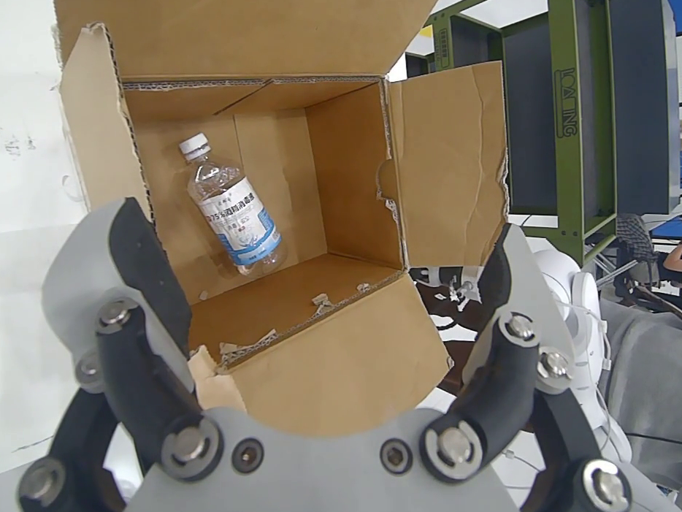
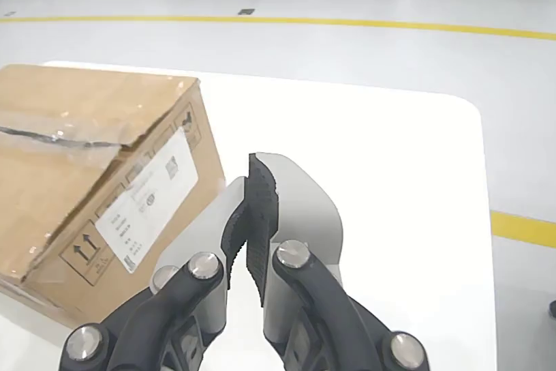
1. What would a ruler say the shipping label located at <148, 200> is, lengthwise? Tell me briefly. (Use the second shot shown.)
My estimate is 124 mm.
